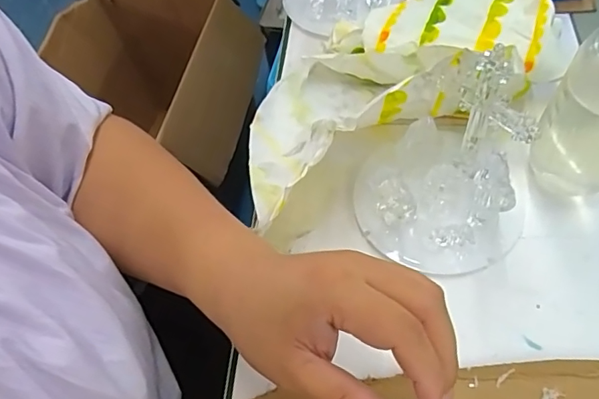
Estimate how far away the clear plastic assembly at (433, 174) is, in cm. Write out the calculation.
Endpoints: (463, 55), (463, 274)
True span ≈ 15.5 cm
Apparent span = 274 − 55 = 219 px
Focal length ≈ 500 px
Depth = focal length × true span / apparent span = 500 × 15.5 / 219 = 35.4 cm
